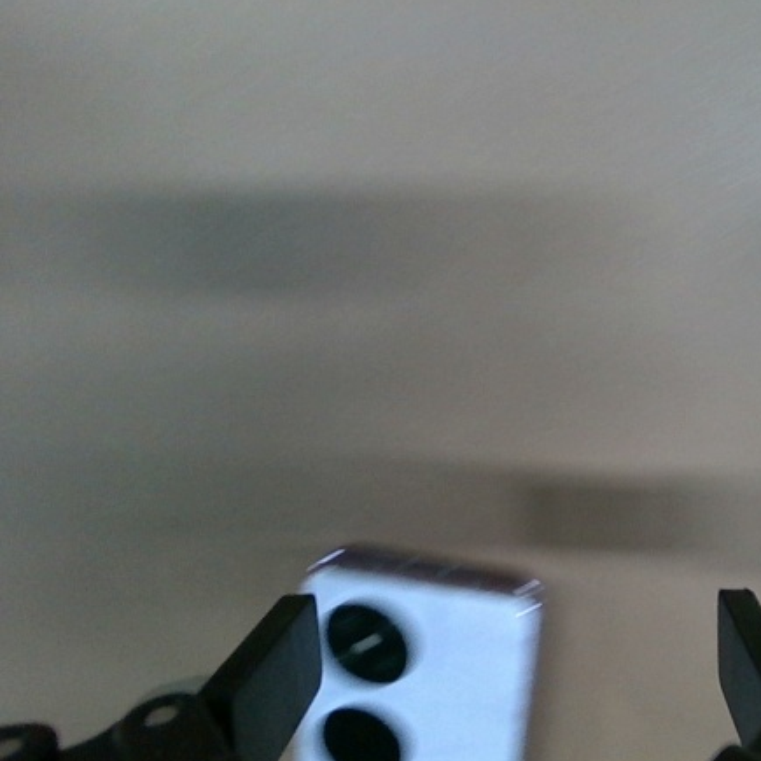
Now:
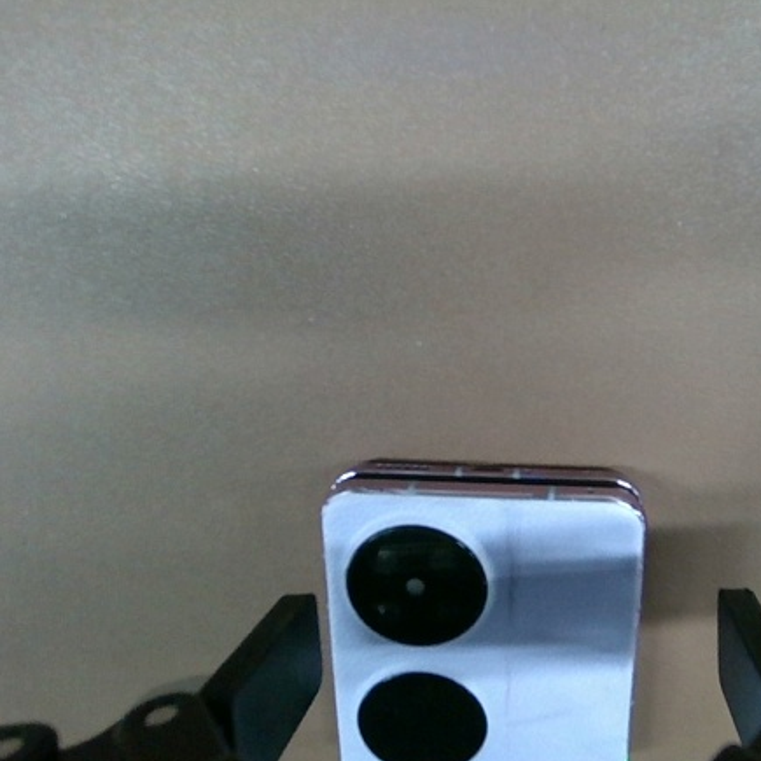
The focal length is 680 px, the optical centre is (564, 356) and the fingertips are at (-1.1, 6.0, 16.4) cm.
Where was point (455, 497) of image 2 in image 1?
[404, 583]
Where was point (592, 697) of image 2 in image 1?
[483, 737]
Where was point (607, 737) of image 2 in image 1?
out of view
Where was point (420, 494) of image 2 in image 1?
[380, 577]
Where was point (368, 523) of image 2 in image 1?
[341, 591]
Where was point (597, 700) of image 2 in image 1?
[486, 740]
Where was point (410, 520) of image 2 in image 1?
[371, 595]
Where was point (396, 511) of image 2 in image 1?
[362, 587]
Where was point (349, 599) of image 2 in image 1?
[327, 639]
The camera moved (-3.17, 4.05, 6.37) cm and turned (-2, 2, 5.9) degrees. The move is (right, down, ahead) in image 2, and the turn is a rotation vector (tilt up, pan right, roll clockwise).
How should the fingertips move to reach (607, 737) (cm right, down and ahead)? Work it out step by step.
Same point in image 1: out of view, so can't triangulate
Depth by eye ≈ 16.5 cm
Right of the camera ≈ 1.1 cm
Down from the camera ≈ 9.4 cm
Offset = (right, down, depth) - fingertips = (1.1, 9.4, 16.5) - (-1.1, 6.0, 16.4) = (2.2, 3.4, 0.1) cm
Between the fingers? no
